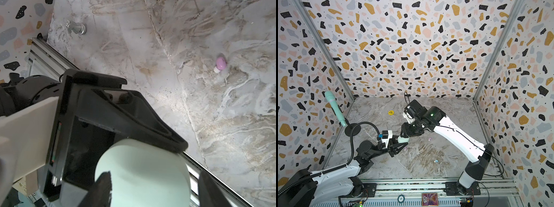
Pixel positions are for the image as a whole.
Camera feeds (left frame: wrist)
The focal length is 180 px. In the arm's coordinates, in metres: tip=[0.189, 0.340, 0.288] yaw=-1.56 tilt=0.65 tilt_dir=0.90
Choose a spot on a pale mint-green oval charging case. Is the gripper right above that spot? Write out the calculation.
Pale mint-green oval charging case: at (146, 186)
Going straight down, the gripper lands at: (165, 167)
Offset right in the picture: about -0.010 m
Offset up in the picture: about -0.011 m
Picture right, in the arm's axes = (cos(yaw), sin(yaw)) = (cos(-1.56), sin(-1.56)) = (0.011, -1.000)
Picture up, in the arm's axes = (-sin(yaw), cos(yaw)) = (1.000, 0.011)
Move = offset right * picture right + offset up * picture up = -0.010 * (0.011, -1.000) + (-0.011) * (1.000, 0.011) = (-0.011, 0.010) m
New position = tip + move = (0.189, 0.340) + (-0.011, 0.010) = (0.178, 0.350) m
Length of the move = sqrt((-0.011)^2 + 0.010^2) = 0.015 m
Lined up (within 0.02 m)? 0.015 < 0.02, so yes
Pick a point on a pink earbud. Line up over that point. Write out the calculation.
Pink earbud: at (220, 63)
Going straight down, the gripper lands at: (165, 167)
Offset right in the picture: about -0.011 m (as if seen from straight overhead; perspective puts the point's pixel right of the landing spot)
Offset up in the picture: about 0.059 m
Picture right, in the arm's axes = (cos(yaw), sin(yaw)) = (cos(-1.56), sin(-1.56)) = (0.011, -1.000)
Picture up, in the arm's axes = (-sin(yaw), cos(yaw)) = (1.000, 0.011)
Move = offset right * picture right + offset up * picture up = -0.011 * (0.011, -1.000) + 0.059 * (1.000, 0.011) = (0.059, 0.012) m
New position = tip + move = (0.189, 0.340) + (0.059, 0.012) = (0.248, 0.352) m
Length of the move = sqrt(0.059^2 + 0.012^2) = 0.060 m
Lined up to begin with (within 0.02 m)? 0.060 >= 0.02, so no
